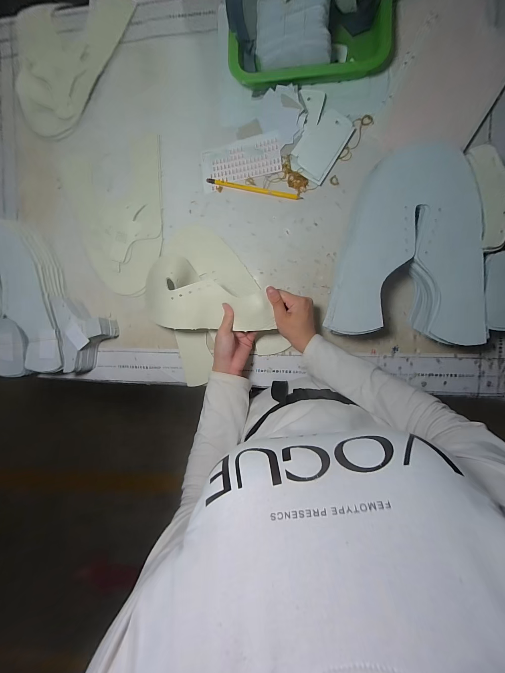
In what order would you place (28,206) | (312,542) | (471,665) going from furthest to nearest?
(28,206), (312,542), (471,665)

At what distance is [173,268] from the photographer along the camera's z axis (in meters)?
0.456

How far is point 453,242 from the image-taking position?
14.99 inches

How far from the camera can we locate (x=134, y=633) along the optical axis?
172 millimetres

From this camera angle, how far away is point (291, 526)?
18.3 centimetres

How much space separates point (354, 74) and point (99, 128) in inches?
18.57

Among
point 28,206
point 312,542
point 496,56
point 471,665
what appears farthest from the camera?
point 28,206

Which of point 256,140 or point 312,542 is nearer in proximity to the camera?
point 312,542

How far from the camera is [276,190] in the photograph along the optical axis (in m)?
0.481

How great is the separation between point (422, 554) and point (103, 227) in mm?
628

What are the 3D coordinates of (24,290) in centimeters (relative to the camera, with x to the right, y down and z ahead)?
(-42.6, -8.6, 49.6)

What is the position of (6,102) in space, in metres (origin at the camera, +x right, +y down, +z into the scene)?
(-0.496, -0.471, 0.535)

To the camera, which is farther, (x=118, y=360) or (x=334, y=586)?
(x=118, y=360)

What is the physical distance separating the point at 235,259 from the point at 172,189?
7.22 inches

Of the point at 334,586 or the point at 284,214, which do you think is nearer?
the point at 334,586

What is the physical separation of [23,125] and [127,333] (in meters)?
0.470

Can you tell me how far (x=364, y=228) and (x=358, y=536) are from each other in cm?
38.9

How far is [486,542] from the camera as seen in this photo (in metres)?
0.155

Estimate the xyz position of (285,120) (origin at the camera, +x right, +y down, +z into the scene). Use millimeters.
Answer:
(57, -369, 455)

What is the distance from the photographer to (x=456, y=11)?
432 millimetres

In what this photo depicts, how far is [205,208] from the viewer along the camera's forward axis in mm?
502

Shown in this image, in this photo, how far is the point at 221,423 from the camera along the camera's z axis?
41.8cm

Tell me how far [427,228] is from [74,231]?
0.626 m
